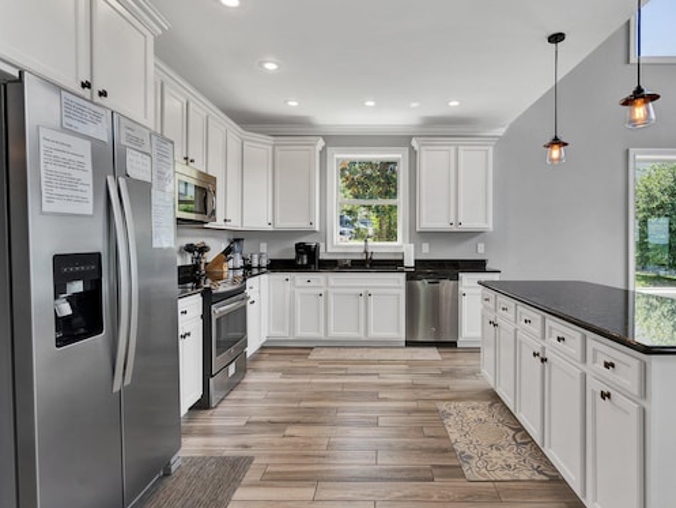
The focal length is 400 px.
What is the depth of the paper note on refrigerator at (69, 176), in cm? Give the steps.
Endpoints: (64, 132), (67, 214)
True size: about 28.3 cm
Size in pixels = sqrt((67 - 64)^2 + (214 - 132)^2) = 82 px
Distance = focal length * true size / size in pixels = 400 * 28.3 / 82 = 138.0 cm
